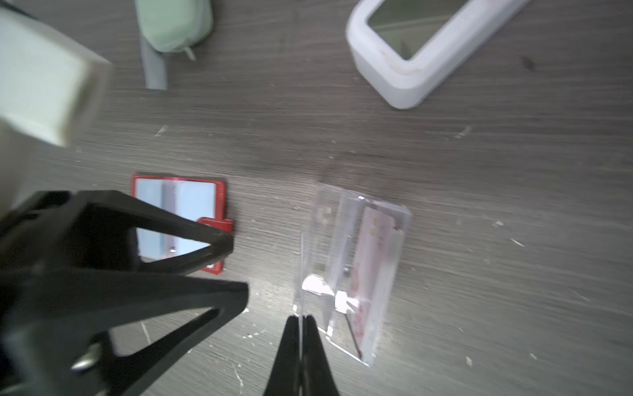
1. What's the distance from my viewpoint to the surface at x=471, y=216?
~0.179m
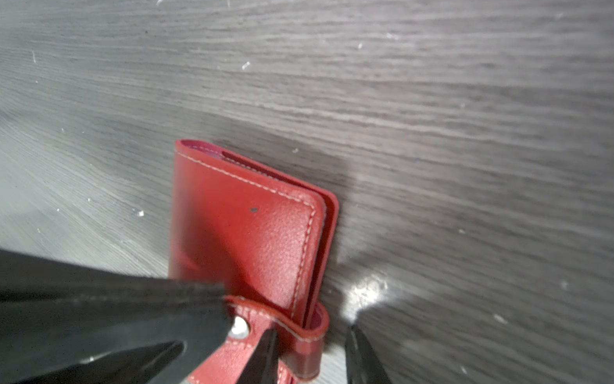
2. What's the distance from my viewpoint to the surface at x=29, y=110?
~0.249m
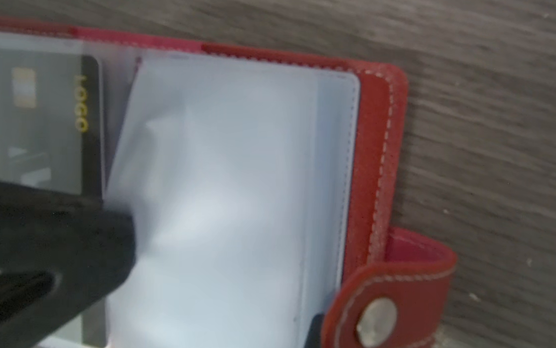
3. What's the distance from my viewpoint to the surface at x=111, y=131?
~0.106m
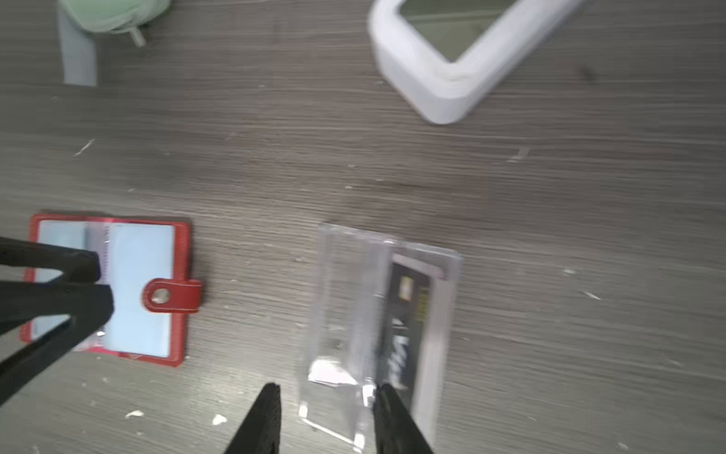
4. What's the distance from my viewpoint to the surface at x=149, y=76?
~0.247m
